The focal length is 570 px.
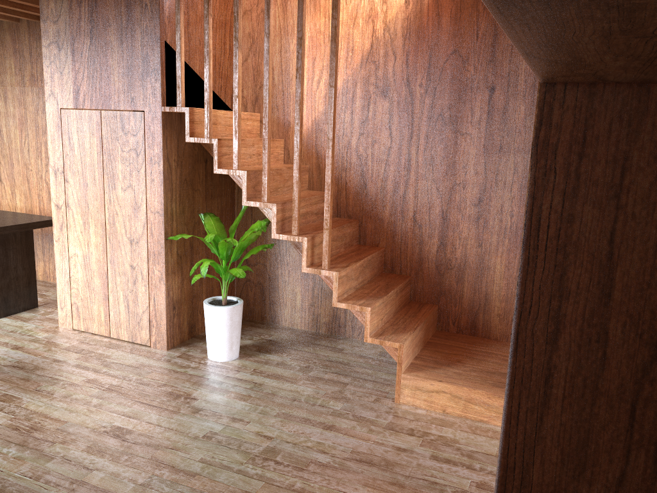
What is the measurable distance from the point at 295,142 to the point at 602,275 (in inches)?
117

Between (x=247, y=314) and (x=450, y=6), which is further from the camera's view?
(x=247, y=314)

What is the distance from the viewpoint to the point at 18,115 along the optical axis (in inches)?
202

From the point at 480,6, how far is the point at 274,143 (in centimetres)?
160

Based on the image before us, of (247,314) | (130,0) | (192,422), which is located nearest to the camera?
(192,422)

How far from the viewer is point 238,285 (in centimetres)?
450

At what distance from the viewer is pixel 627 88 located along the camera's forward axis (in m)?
0.32

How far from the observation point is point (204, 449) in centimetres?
267

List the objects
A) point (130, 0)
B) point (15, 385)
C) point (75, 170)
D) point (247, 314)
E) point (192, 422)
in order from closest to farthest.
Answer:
point (192, 422) < point (15, 385) < point (130, 0) < point (75, 170) < point (247, 314)

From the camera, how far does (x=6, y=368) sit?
3446 mm

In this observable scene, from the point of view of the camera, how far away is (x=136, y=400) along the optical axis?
3.12 m

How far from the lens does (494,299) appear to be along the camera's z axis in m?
3.73

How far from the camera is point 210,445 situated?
107 inches

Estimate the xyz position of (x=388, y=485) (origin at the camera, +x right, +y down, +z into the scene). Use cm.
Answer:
(22, 102, 245)

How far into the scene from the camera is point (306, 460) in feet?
8.58

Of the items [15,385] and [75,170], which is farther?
[75,170]

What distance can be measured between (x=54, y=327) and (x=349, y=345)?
2152mm

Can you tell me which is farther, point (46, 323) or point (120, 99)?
point (46, 323)

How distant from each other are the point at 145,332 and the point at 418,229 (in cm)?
197

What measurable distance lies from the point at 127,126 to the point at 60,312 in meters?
1.51

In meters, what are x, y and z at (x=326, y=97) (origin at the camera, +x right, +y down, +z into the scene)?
(-0.08, -1.05, 3.94)

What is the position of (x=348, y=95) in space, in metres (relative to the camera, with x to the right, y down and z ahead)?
(0.07, -1.05, 3.88)

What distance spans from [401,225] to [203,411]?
5.80ft
